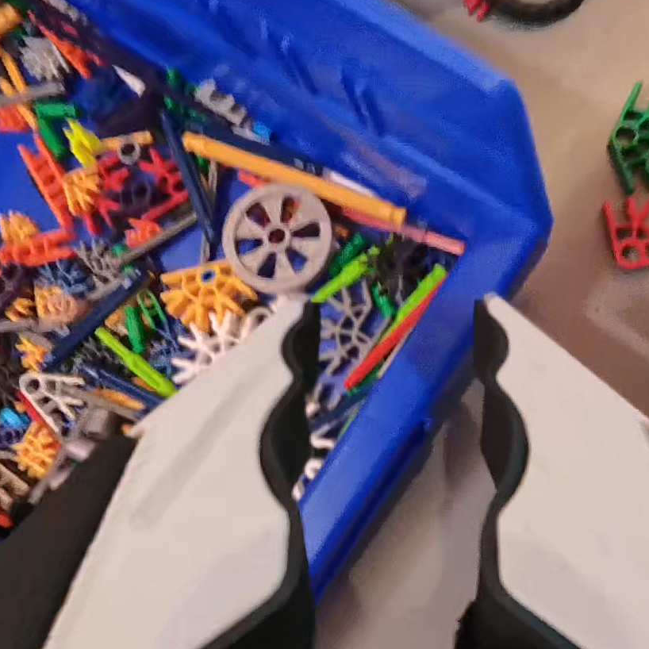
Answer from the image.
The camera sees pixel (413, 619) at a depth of 21.0 cm.
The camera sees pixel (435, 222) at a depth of 21.1 cm.
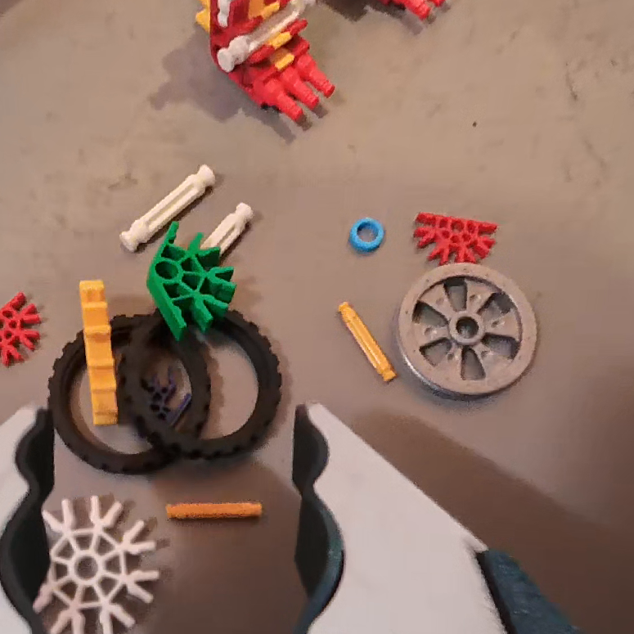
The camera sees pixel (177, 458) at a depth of 17.0 cm.
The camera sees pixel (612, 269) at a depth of 22.2 cm.
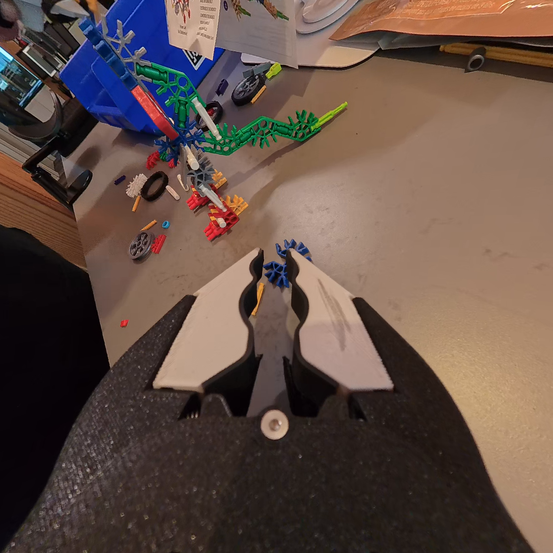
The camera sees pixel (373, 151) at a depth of 18.3 cm.
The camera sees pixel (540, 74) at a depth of 14.6 cm.
